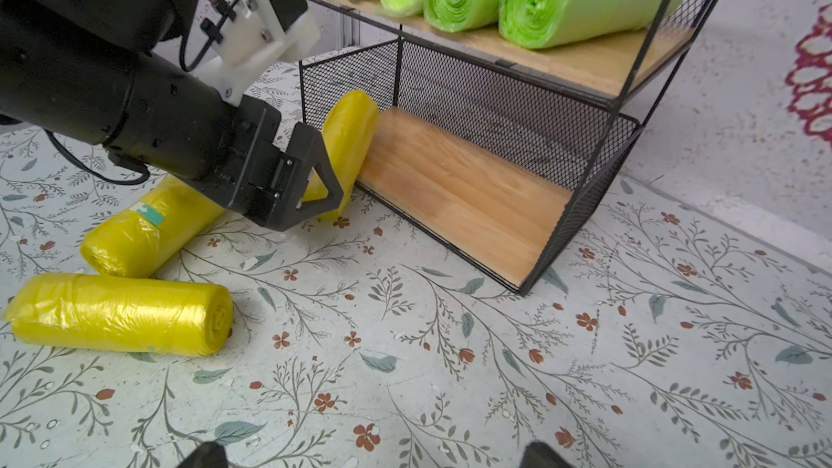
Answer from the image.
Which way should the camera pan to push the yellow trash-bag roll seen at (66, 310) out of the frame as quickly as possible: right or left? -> Right.
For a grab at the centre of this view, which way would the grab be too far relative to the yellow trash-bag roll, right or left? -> Right.
